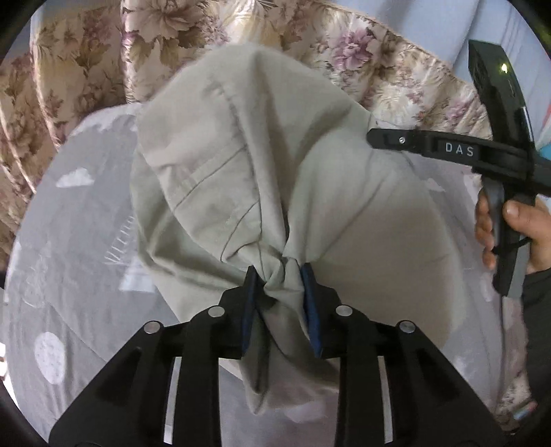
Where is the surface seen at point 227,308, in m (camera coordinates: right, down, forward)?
(-0.020, 0.036, 0.081)

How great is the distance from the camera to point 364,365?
4.8 centimetres

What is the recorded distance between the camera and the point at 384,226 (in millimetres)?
155

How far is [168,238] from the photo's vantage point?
0.451 feet

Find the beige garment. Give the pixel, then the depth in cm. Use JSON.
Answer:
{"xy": [220, 165], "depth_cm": 11.8}

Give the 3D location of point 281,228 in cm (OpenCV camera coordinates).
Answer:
(0.3, 0.4, 12.2)

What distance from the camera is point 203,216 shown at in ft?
0.40

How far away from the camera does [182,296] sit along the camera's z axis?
0.408ft

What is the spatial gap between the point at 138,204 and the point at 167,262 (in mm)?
53

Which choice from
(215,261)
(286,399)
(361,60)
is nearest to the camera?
(286,399)

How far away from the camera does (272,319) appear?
0.10 m

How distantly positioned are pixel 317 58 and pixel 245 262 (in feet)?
1.67

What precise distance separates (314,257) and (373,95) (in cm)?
58.0

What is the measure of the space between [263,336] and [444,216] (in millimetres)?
348

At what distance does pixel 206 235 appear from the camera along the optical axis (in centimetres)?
12.4

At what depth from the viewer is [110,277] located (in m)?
0.14

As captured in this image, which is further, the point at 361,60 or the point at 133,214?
the point at 361,60

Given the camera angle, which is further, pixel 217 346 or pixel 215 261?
pixel 215 261

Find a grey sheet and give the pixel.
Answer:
(76, 220)
